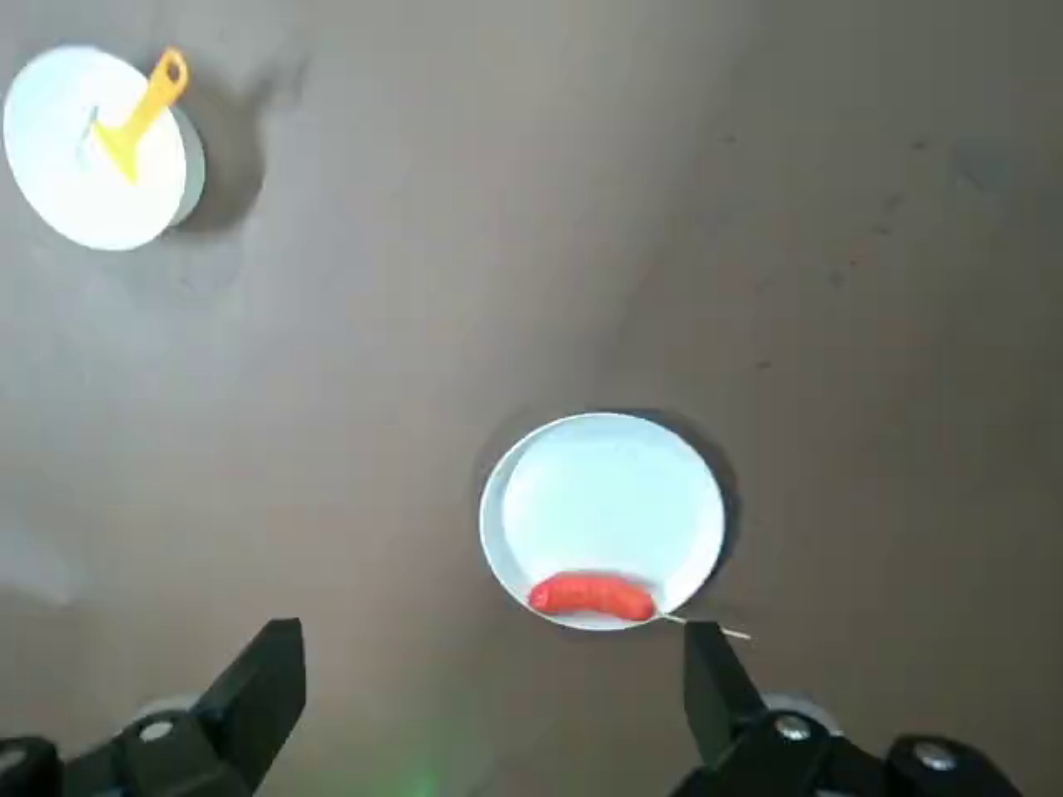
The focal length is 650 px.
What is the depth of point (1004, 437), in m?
0.462
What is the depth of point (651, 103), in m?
0.418
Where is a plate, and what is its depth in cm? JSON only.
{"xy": [605, 497], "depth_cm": 49.6}
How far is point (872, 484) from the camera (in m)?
0.480
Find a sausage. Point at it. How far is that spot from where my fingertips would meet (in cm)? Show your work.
Where the fingertips would meet: at (498, 626), depth ~ 15.6 cm
Sausage: at (592, 596), depth ~ 49.5 cm
Forward = object depth - fingertip depth = 49.5 - 15.6 = 33.9 cm
Right of the fingertips ~ 5.3 cm
Down from the fingertips ~ 9.6 cm
Distance = sqrt(forward**2 + right**2 + down**2) = sqrt(33.9**2 + 5.3**2 + 9.6**2) = 35.6 cm
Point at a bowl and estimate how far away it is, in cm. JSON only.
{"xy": [83, 168], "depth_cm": 44.2}
